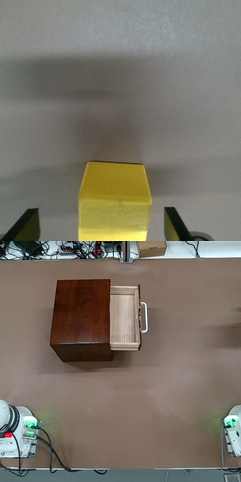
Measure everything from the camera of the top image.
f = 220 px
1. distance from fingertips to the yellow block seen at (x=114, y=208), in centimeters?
3
